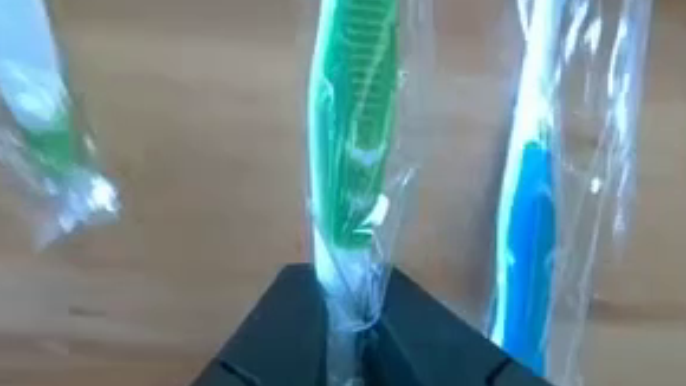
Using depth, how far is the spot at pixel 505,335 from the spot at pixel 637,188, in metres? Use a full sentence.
distance from the spot at pixel 505,335 to the spot at pixel 637,188 is roughly 0.039 m
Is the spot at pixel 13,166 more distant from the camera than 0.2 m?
no
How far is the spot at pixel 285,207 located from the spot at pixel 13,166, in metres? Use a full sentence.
The estimated distance from the spot at pixel 13,166 to the spot at pixel 285,207 is 0.051 m.
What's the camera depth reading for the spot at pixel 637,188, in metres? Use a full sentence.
In camera coordinates, the spot at pixel 637,188 has a depth of 0.153 m.
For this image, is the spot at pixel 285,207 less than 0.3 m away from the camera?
yes
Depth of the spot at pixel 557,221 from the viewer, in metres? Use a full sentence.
From where the picture was taken, the spot at pixel 557,221 is about 0.151 m away.
